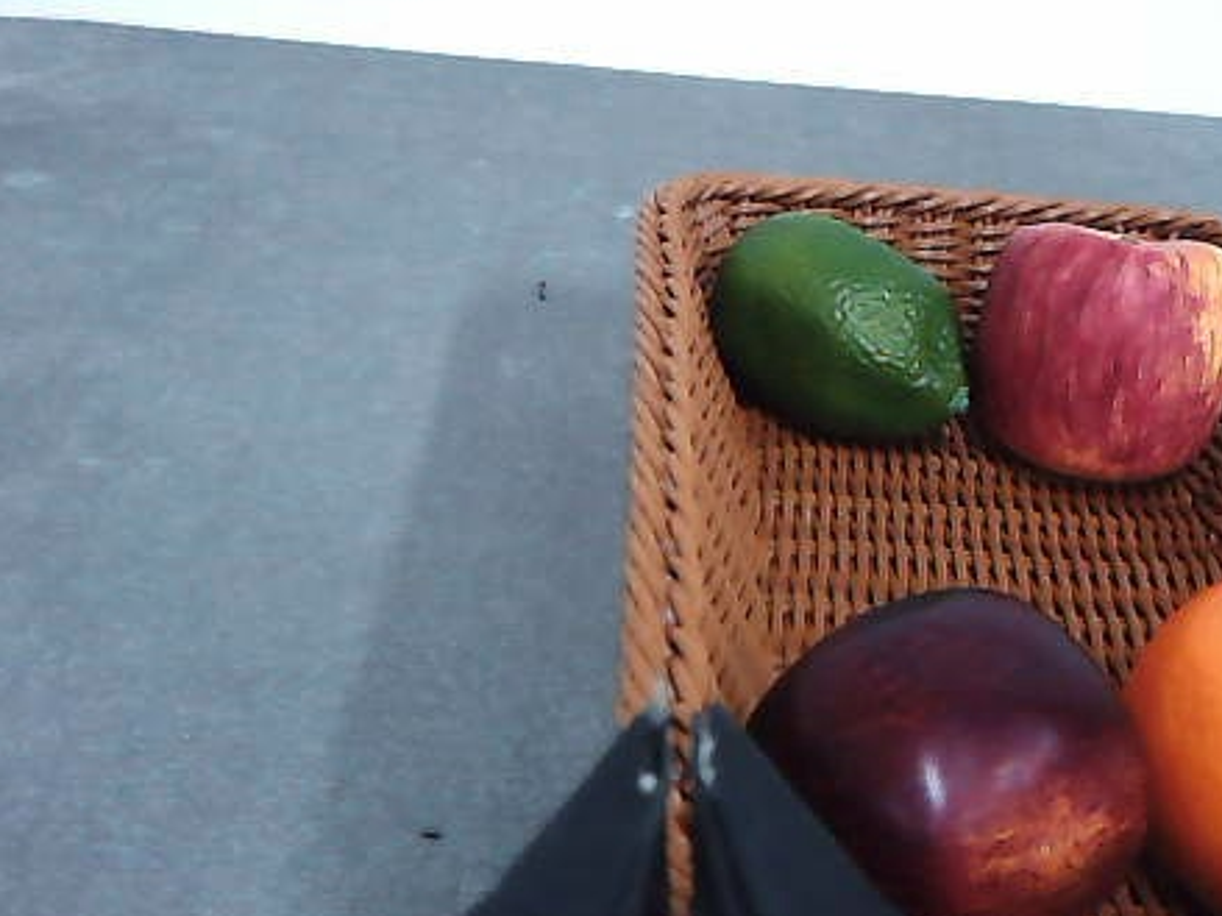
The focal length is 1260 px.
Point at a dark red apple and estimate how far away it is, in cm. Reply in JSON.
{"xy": [945, 730], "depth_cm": 20.0}
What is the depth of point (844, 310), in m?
0.347
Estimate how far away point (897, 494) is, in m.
0.355
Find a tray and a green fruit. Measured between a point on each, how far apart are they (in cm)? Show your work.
Tray: at (772, 530), depth ≈ 33.4 cm
Green fruit: at (839, 335), depth ≈ 34.6 cm
Difference in the image plane ≈ 5.6 cm
Depth difference = 34.6 - 33.4 = 1.2 cm
Distance = √(difference in the image plane² + depth difference²) = √(5.6² + 1.2²) = 5.7 cm
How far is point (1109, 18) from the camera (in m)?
0.706
